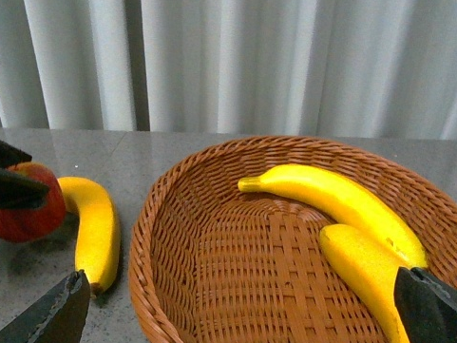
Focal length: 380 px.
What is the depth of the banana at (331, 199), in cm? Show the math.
True span ≈ 15.6 cm
Opposite edges: (265, 171), (417, 237)
Span in the image = √((417 - 265)² + (237 - 171)²) = 166 px
Depth = focal length · true span / span in the image = 380 · 15.6 / 166 = 35.7 cm
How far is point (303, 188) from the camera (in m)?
0.384
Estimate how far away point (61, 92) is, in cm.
62.2
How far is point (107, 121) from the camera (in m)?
0.650
